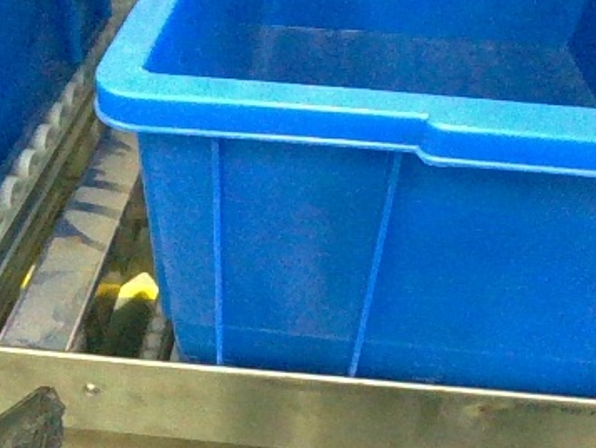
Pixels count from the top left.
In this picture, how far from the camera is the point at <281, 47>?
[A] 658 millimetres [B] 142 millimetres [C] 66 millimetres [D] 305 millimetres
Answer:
[A]
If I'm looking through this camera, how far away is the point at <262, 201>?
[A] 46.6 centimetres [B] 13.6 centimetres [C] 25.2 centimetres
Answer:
[C]
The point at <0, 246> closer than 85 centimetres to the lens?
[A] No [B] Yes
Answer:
[B]
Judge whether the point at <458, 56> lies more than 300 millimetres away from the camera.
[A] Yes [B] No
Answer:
[A]
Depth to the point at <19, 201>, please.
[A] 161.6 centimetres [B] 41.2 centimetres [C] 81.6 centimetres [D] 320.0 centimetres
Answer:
[B]
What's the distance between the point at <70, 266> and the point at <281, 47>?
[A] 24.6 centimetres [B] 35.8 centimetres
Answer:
[B]
